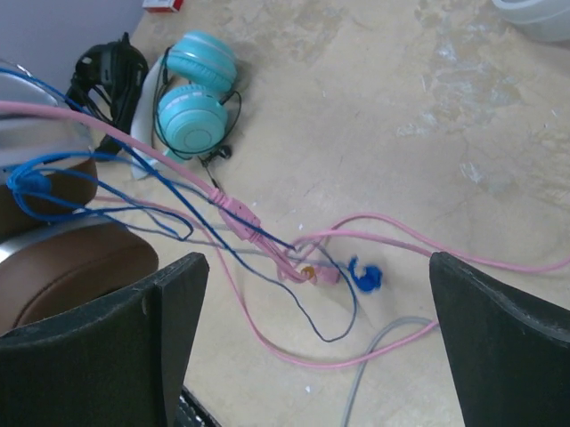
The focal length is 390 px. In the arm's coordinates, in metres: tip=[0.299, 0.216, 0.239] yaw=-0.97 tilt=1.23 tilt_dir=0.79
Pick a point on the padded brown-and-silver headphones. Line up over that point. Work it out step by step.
Padded brown-and-silver headphones: pixel (43, 267)
Going straight down, the gripper lands at: (438, 300)
Gap right in the image ≈ -0.099 m
Gap up in the image ≈ -0.003 m
Image right, in the arm's axes = (cos(yaw), sin(yaw)) = (cos(-0.97), sin(-0.97)) = (0.565, -0.825)
Image up, in the arm's axes = (-sin(yaw), cos(yaw)) = (0.825, 0.565)
Move = gap right × image right + gap up × image up = -0.099 × (0.565, -0.825) + (-0.003) × (0.825, 0.565) = (-0.058, 0.080) m
Target = tip + move = (0.299, 0.216) + (-0.058, 0.080) = (0.241, 0.296) m
Distance to move = √((-0.058)² + 0.080²) = 0.099 m
Already lined up (within 0.02 m)? 0.099 ≥ 0.02, so no
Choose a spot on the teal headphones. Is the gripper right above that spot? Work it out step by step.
Teal headphones: pixel (192, 115)
Going straight down, the gripper lands at: (438, 300)
Gap right in the image ≈ -0.243 m
Gap up in the image ≈ 0.213 m
Image right, in the arm's axes = (cos(yaw), sin(yaw)) = (cos(-0.97), sin(-0.97)) = (0.565, -0.825)
Image up, in the arm's axes = (-sin(yaw), cos(yaw)) = (0.825, 0.565)
Move = gap right × image right + gap up × image up = -0.243 × (0.565, -0.825) + 0.213 × (0.825, 0.565) = (0.038, 0.321) m
Target = tip + move = (0.299, 0.216) + (0.038, 0.321) = (0.337, 0.537) m
Distance to move = √(0.038² + 0.321²) = 0.323 m
Lined up (within 0.02 m)? 0.323 ≥ 0.02, so no
